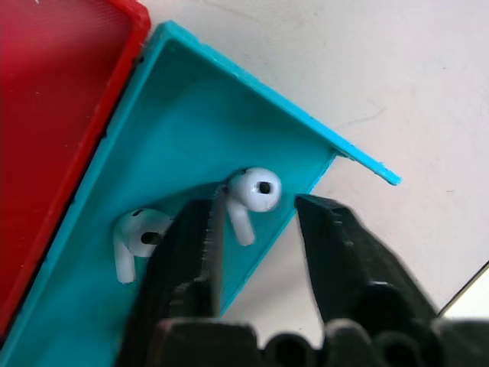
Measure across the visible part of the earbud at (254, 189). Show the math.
True size ≈ 2.3 cm
Opposite edges: (233, 226), (267, 170)
Size in the image = √((267 - 233)² + (226 - 170)²) = 66 px
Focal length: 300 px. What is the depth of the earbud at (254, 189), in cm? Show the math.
Depth = focal length · true size / size in the image = 300 · 2.3 / 66 = 10.5 cm
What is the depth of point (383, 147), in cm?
12.4
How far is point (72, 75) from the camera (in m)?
0.079
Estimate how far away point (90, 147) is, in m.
0.078
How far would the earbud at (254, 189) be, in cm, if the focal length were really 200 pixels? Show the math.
Depth = focal length · true size / size in the image = 200 · 2.3 / 66 = 7.0 cm
